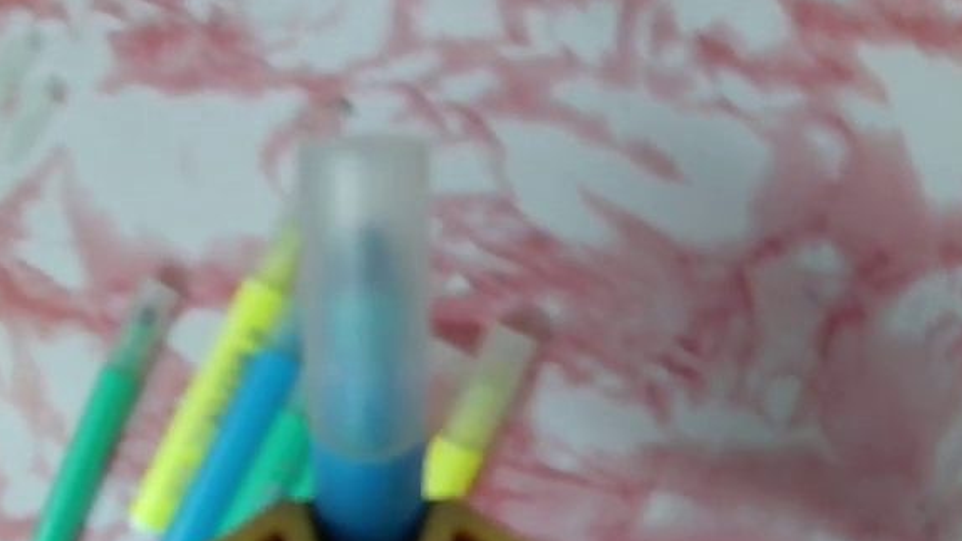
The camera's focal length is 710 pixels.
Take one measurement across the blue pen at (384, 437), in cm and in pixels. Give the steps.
Real size ≈ 1.3 cm
Edge pixels: (314, 437), (424, 437)
Size in pixels = 424 − 314 = 110 px
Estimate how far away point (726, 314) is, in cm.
17.9
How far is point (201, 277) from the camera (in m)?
0.239
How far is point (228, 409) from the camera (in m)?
0.207
